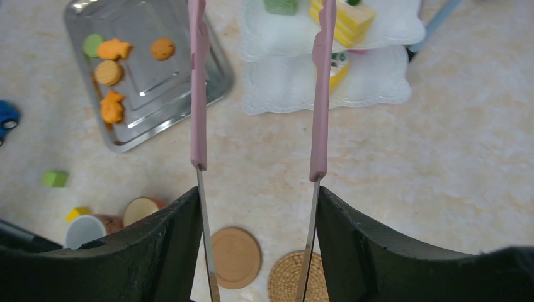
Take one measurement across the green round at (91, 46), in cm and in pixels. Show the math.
Actual size ≈ 4.4 cm
Edge pixels: (88, 55), (96, 34)
Apparent size = √((96 − 88)² + (55 − 34)²) = 22 px
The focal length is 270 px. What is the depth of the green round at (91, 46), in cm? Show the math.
Distance from the camera = focal length × actual size ÷ apparent size = 270 × 4.4 ÷ 22 = 54.0 cm
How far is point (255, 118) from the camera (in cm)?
44.3
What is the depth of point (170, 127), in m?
0.47
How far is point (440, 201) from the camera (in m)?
0.37
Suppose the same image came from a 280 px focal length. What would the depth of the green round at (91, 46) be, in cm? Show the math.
Distance from the camera = focal length × actual size ÷ apparent size = 280 × 4.4 ÷ 22 = 56.0 cm
